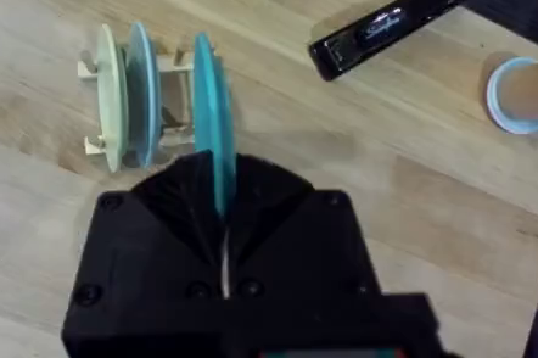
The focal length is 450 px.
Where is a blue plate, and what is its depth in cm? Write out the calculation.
Pixel: (143, 73)
Opposite edges: (140, 23), (147, 165)
Apparent size = √((147 - 140)² + (165 - 23)²) = 142 px
True size ≈ 10.4 cm
Depth = focal length × true size / apparent size = 450 × 10.4 / 142 = 33.0 cm
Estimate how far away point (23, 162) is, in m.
0.395
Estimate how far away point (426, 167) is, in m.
0.465
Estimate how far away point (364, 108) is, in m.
0.456
